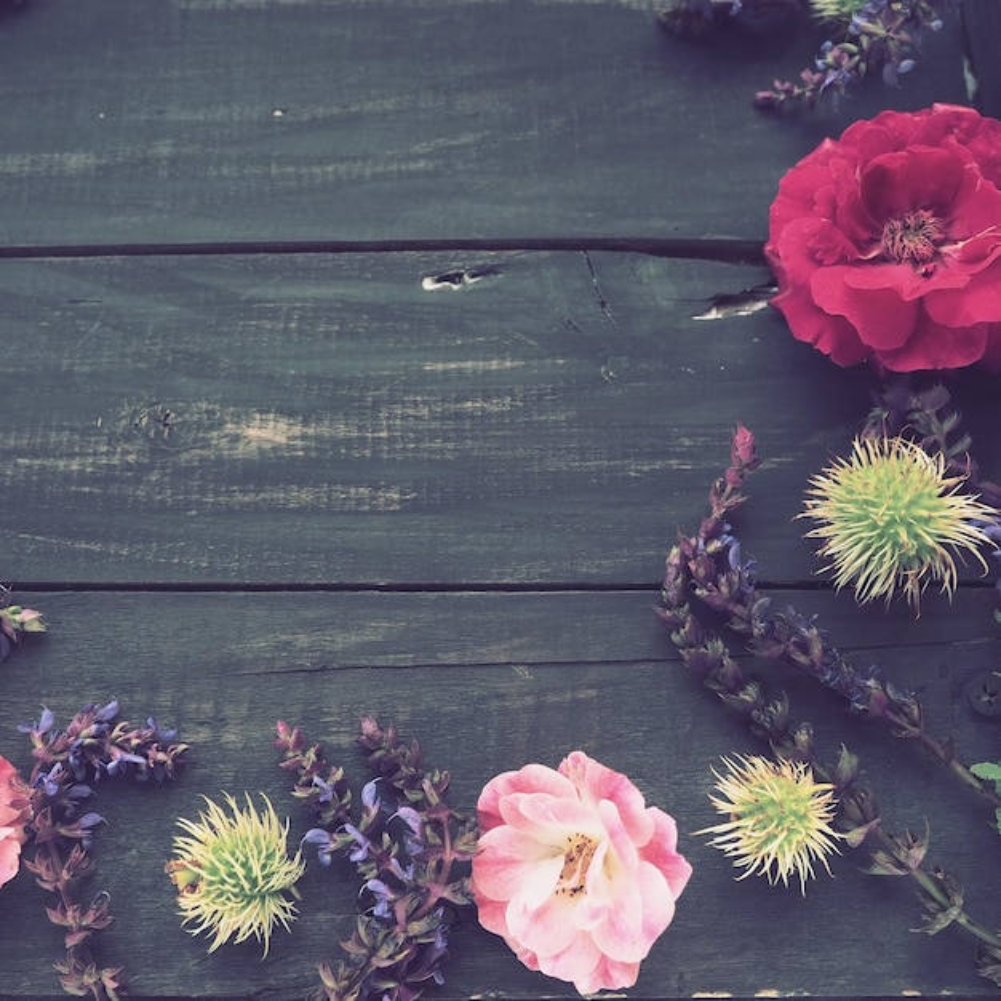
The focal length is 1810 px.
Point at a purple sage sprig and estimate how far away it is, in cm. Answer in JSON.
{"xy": [79, 824], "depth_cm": 53.7}
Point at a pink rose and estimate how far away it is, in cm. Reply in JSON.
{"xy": [576, 870], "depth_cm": 52.5}
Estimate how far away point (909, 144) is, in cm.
54.5
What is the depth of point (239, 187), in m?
0.595
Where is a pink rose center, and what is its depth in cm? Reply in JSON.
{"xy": [576, 865], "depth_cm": 52.5}
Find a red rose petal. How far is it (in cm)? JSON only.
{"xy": [937, 347], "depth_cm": 53.6}
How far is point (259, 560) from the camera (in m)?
0.564
